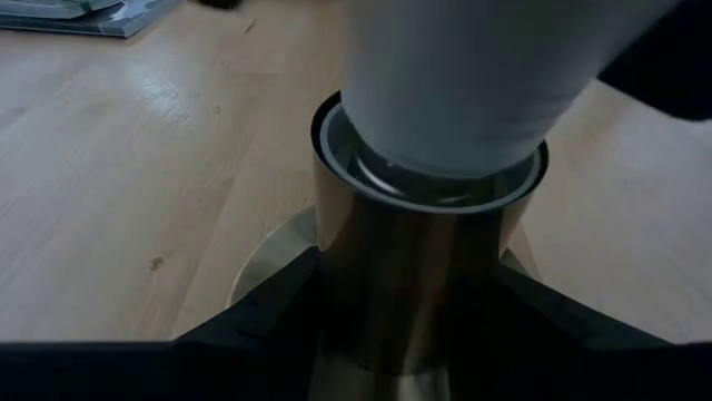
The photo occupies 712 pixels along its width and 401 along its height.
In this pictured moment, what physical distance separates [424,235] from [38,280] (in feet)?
0.459

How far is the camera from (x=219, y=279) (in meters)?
0.129

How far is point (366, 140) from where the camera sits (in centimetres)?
6.6

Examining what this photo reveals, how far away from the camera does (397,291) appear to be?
0.073 m

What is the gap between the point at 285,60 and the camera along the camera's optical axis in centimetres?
26.0

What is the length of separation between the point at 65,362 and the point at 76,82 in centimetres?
25.6

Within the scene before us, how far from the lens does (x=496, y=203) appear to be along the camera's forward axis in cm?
6.2

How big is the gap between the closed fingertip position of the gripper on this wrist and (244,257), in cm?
6.0

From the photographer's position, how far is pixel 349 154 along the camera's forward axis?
7.0 centimetres

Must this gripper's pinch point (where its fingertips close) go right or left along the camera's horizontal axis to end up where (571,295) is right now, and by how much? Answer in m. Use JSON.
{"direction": "right", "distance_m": 0.068}

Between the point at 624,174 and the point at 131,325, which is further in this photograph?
the point at 624,174

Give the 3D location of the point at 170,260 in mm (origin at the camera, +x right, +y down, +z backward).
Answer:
(-70, 21, -134)

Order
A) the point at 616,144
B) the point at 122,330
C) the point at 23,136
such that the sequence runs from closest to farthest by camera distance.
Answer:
the point at 122,330 → the point at 23,136 → the point at 616,144

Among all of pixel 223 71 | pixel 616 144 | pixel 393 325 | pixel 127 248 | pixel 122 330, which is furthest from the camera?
pixel 223 71

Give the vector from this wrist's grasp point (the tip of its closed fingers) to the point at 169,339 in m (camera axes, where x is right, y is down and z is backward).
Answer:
(-0.070, 0.024, -0.003)

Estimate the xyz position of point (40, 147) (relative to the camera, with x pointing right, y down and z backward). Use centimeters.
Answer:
(-15.7, -2.8, -17.6)

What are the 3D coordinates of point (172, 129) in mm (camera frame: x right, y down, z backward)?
(-100, -40, -193)

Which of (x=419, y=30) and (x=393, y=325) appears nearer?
(x=419, y=30)

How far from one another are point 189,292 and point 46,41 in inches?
10.48

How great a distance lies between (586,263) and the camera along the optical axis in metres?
0.143

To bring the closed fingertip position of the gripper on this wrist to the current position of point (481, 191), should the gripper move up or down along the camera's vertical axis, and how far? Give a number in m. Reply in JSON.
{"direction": "up", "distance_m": 0.021}

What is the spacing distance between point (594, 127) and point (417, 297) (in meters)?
0.204

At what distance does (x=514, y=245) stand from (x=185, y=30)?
0.971ft

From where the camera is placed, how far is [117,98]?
0.695 ft

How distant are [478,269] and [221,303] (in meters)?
0.089

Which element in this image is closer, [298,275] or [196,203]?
[298,275]

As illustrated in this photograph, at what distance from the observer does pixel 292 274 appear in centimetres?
8.6
